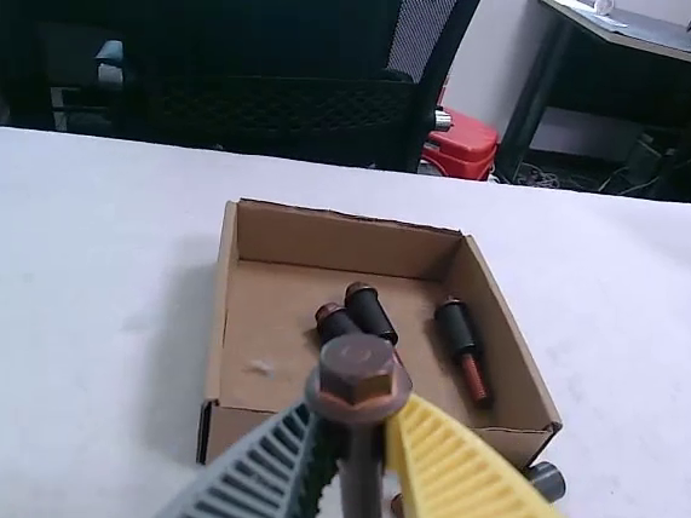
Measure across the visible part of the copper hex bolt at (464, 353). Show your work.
Real size ~ 1.7 cm
Opposite edges: (453, 358), (481, 347)
Size in the image = sqrt((481 - 453)**2 + (358 - 347)**2) = 30 px
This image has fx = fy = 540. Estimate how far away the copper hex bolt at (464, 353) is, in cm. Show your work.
Distance from the camera = focal length * real size / size in the image = 540 * 1.7 / 30 = 30.6 cm
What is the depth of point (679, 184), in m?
1.886
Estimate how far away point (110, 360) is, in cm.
26.9
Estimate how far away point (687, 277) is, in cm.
49.0
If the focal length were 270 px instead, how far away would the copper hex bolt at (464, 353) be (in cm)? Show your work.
Distance from the camera = focal length * real size / size in the image = 270 * 1.7 / 30 = 15.3 cm
